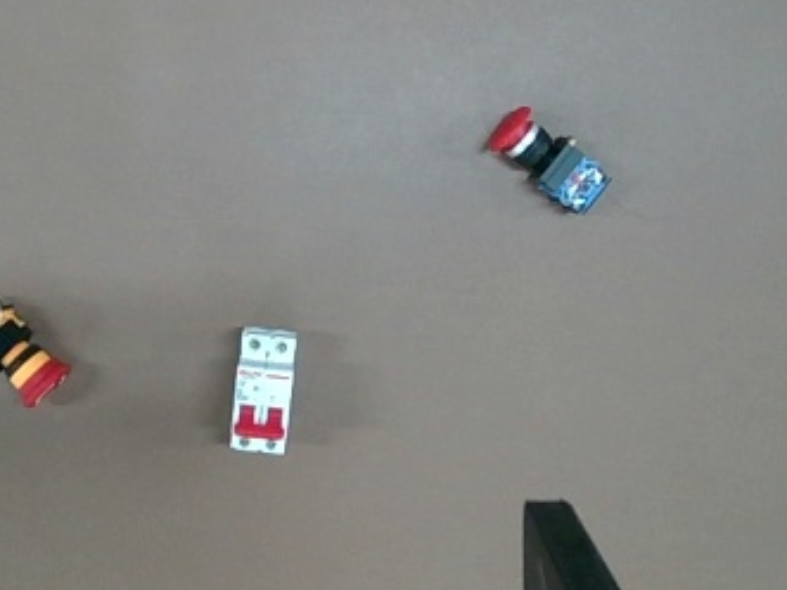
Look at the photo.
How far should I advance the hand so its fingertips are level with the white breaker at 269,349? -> 42.2cm
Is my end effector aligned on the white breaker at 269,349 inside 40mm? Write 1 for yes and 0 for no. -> 0
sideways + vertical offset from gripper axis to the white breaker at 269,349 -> 1.4cm to the left / 9.5cm down
